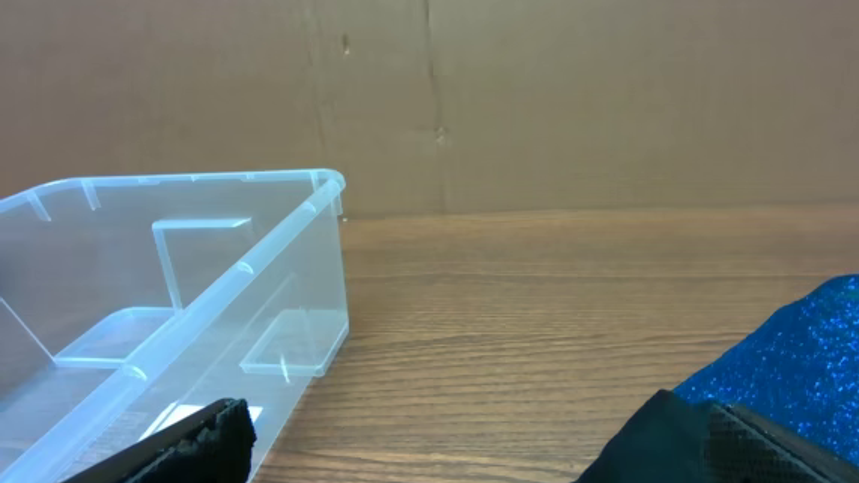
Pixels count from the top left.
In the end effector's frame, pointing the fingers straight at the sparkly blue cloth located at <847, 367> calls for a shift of 8.3 inches right and 4.2 inches down.
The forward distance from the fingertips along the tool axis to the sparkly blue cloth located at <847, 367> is 6.0 inches.
